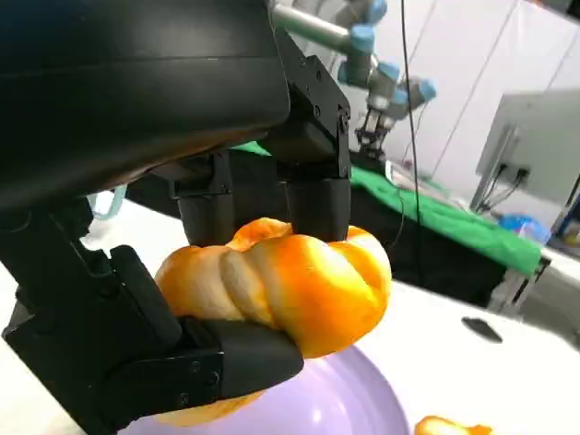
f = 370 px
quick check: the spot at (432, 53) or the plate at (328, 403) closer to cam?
plate at (328, 403)
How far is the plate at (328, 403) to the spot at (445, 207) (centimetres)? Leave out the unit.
72.9
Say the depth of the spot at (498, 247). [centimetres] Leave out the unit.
76.4
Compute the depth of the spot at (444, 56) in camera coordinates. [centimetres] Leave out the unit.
185.9
